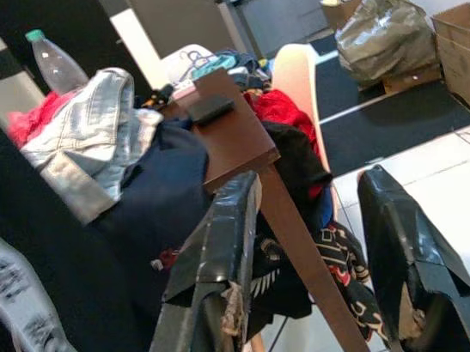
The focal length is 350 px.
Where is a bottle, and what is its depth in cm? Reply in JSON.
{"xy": [56, 65], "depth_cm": 82.2}
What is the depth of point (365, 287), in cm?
60.6
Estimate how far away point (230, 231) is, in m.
0.074
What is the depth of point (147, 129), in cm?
54.2
